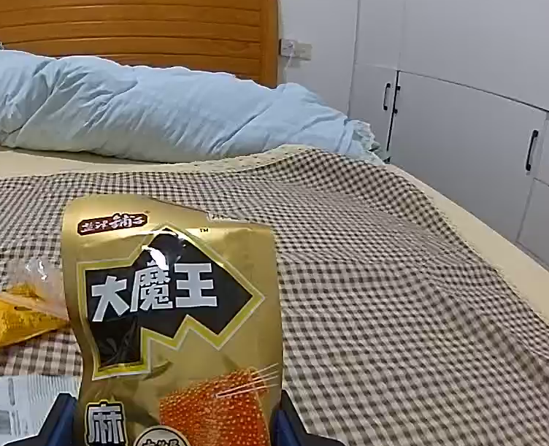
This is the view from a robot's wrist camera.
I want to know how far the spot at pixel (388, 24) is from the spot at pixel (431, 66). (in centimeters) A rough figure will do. 41 cm.
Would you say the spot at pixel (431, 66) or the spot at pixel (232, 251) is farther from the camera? The spot at pixel (431, 66).
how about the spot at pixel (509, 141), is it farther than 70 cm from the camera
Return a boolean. True
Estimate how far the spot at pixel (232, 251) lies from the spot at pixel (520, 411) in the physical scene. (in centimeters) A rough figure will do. 38 cm.
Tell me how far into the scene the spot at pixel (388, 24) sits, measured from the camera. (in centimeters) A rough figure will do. 190 cm.
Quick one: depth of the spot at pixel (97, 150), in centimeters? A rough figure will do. 93 cm.
